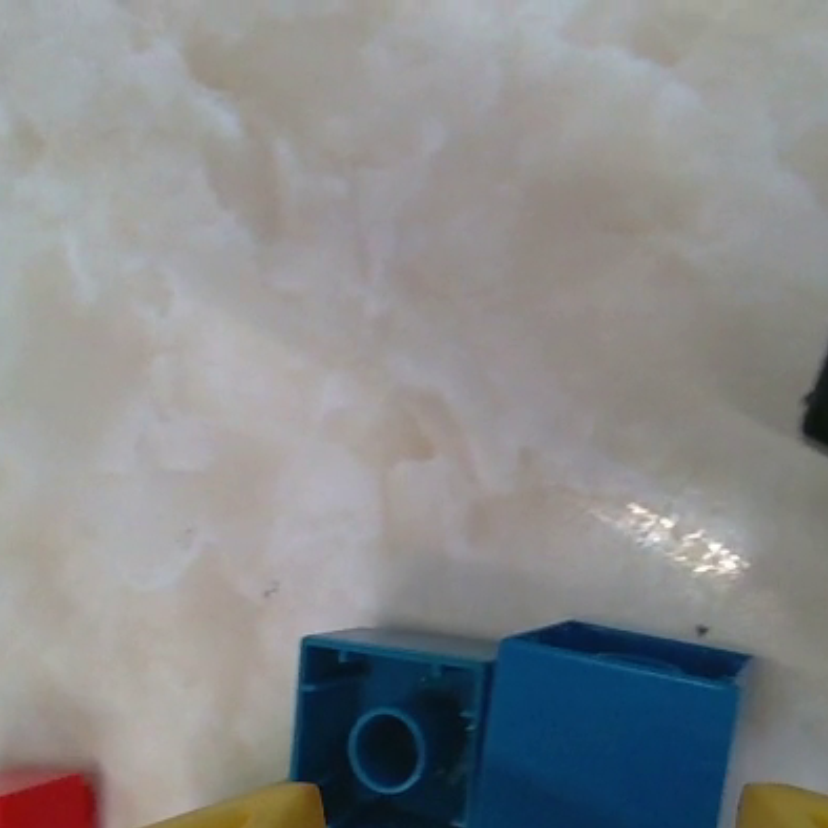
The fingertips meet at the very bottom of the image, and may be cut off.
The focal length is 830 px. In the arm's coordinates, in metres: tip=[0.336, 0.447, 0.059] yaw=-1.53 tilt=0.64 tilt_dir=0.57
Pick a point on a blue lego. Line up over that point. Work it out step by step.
Blue lego: at (391, 702)
Going straight down, the gripper lands at: (567, 797)
Error right in the image ≈ -0.033 m
Error up in the image ≈ 0.009 m
Image right, in the arm's axes = (cos(yaw), sin(yaw)) = (cos(-1.53), sin(-1.53)) = (0.041, -0.999)
Image up, in the arm's axes = (-sin(yaw), cos(yaw)) = (0.999, 0.041)
Move = error right * image right + error up * image up = -0.033 * (0.041, -0.999) + 0.009 * (0.999, 0.041) = (0.008, 0.033) m
Goal = tip + move = (0.336, 0.447) + (0.008, 0.033) = (0.344, 0.480) m
Distance to move = sqrt(0.008^2 + 0.033^2) = 0.034 m
Lined up to begin with (within 0.02 m)? 0.034 >= 0.02, so no
